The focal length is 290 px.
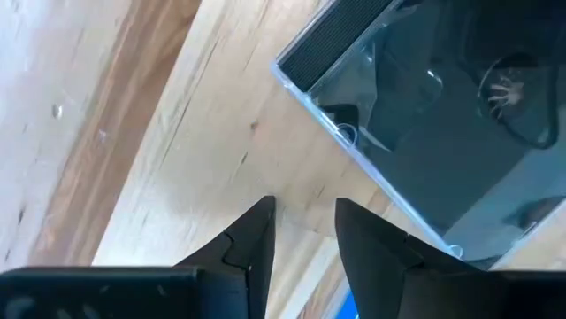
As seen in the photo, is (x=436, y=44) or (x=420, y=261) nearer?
(x=420, y=261)

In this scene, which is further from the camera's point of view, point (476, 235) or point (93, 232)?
point (476, 235)

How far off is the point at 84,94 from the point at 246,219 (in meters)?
0.059

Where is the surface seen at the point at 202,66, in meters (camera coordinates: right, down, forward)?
(-0.025, -0.030, 0.088)

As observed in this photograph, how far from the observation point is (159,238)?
4.00 inches

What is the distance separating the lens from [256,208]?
93 millimetres

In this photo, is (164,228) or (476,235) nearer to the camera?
(164,228)

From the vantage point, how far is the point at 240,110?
9.4 cm

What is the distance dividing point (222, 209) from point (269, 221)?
0.090 ft

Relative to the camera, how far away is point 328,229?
11.8 cm

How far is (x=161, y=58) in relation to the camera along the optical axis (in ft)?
0.276

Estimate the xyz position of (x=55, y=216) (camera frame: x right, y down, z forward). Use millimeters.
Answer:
(-73, 17, 90)

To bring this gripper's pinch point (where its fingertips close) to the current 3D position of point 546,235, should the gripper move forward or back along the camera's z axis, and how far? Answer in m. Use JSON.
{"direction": "forward", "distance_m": 0.023}

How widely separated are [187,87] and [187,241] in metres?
0.055

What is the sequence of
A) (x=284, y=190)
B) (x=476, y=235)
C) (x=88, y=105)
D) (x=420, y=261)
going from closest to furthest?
(x=420, y=261) → (x=88, y=105) → (x=284, y=190) → (x=476, y=235)

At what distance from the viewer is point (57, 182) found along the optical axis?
0.286ft

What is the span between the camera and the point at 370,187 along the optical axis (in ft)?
0.367

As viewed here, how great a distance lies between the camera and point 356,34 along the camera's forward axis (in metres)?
0.093

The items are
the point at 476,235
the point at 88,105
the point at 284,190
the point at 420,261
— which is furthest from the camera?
the point at 476,235

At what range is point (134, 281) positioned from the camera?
0.110 ft

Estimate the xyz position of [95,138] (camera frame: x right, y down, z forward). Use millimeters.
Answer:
(-58, -7, 86)

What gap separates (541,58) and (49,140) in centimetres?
17.3

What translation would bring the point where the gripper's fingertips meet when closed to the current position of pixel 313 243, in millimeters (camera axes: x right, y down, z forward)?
(2, 15, 10)

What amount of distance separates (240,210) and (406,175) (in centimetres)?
6.6

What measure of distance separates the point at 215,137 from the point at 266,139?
17 millimetres

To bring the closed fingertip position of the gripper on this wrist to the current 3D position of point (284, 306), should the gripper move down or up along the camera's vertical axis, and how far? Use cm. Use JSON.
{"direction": "down", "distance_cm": 4.5}

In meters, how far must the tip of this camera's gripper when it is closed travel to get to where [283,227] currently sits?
0.013
